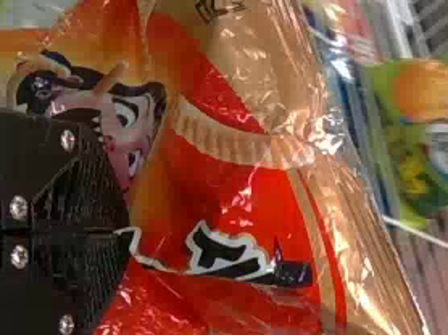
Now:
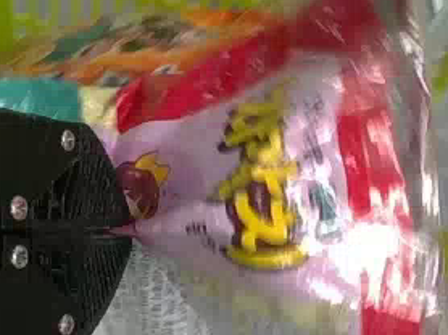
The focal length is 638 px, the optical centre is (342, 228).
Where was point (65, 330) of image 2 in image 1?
on the gripper
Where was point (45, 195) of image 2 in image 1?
on the gripper
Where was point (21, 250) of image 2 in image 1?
on the gripper
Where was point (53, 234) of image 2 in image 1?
on the gripper
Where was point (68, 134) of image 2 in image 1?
on the gripper
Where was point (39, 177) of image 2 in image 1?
on the gripper
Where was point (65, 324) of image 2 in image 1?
on the gripper
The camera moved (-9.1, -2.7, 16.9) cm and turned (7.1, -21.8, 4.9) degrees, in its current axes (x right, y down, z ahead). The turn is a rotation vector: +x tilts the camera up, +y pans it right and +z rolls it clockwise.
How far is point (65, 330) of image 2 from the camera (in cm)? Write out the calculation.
Match in image 1: it moves with the camera, so can't triangulate
Depth by eye: about 14.4 cm
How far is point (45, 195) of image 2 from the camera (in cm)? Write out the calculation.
Match in image 1: it moves with the camera, so can't triangulate
Depth by eye: about 14.2 cm
